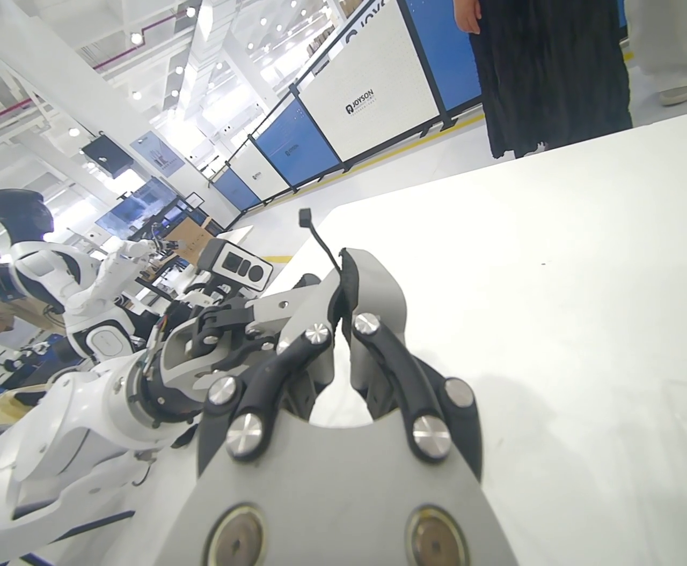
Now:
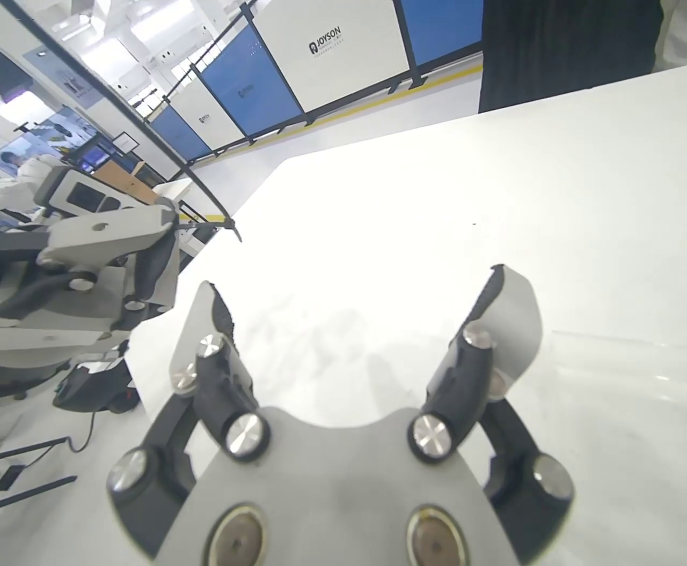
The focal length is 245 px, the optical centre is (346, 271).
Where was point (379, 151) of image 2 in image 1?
[428, 197]
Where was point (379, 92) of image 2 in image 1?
[411, 137]
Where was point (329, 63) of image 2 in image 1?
[363, 119]
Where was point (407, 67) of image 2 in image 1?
[437, 113]
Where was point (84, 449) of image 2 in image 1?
[143, 483]
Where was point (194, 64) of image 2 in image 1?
[251, 134]
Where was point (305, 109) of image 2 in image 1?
[342, 159]
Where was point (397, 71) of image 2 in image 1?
[427, 117]
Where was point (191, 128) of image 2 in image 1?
[246, 184]
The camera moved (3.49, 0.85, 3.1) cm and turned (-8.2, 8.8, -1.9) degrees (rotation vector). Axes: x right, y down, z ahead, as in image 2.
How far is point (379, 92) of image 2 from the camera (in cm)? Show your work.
Same point in image 1: (411, 137)
Lens distortion: small
Without the rotation = (411, 137) rotated by (8.2, -8.8, 1.9) degrees = (381, 94)
Disparity in x = 381 - 379 = 2 px, too small to triangulate
Depth ≈ 230.8 cm
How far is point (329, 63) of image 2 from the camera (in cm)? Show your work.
Same point in image 1: (363, 119)
Lens distortion: small
Without the rotation = (363, 119) rotated by (8.2, -8.8, 1.9) degrees = (331, 65)
Disparity in x = 331 - 329 = 2 px, too small to triangulate
Depth ≈ 220.1 cm
